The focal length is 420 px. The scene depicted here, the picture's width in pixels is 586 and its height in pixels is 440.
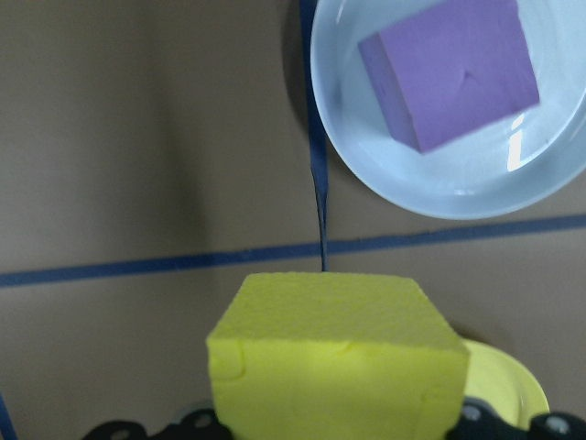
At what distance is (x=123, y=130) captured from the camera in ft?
0.83

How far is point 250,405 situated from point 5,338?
0.27m

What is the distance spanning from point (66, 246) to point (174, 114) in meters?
0.11

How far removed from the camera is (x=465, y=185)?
269mm

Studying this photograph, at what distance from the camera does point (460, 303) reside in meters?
0.30

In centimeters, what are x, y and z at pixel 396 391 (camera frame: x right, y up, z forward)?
(2.5, -4.3, 10.5)

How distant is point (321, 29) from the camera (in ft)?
0.76

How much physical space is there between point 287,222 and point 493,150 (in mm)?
136

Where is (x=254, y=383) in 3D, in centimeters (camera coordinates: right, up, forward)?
(-1.1, -4.1, 10.7)

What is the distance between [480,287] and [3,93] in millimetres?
325

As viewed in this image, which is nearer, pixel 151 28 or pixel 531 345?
pixel 151 28

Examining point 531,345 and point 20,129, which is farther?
point 531,345

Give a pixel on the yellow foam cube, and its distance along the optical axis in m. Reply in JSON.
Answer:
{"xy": [338, 358], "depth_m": 0.104}

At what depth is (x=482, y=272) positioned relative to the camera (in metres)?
0.29

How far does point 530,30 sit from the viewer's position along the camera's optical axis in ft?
0.80

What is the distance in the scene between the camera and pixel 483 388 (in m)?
0.31

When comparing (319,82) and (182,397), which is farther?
(182,397)

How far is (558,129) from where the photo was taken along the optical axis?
0.26m
